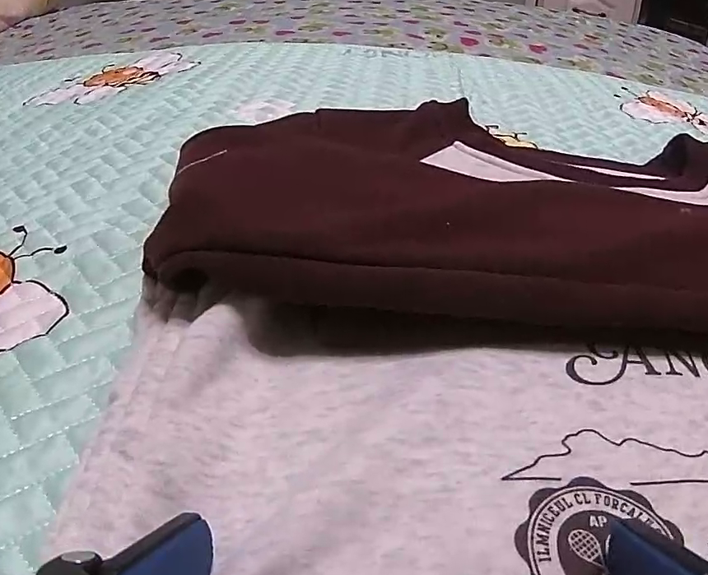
What is the Euclidean distance between the grey sweatshirt seen at (x=370, y=452) and the spot at pixel (x=515, y=455)? No need to be exact. Say it as you would aloud.
=> four centimetres
What is the Euclidean distance between the spot at pixel (x=399, y=401) and the spot at pixel (x=558, y=53)? No need to be exact. Say it as you would aloud.
=> seventy-eight centimetres
What is the Euclidean distance between the spot at pixel (x=641, y=134) and the spot at pixel (x=195, y=188)? No need to be exact. Say it as you would aloud.
=> forty centimetres
What is the Euclidean distance between the spot at pixel (x=386, y=275) and the spot at pixel (x=528, y=564)? No need to be exact. Say it as you would aloud.
=> eleven centimetres
the depth at the spot at pixel (x=386, y=275)? No need to be exact. Say it as you would aloud.
=> twenty-one centimetres
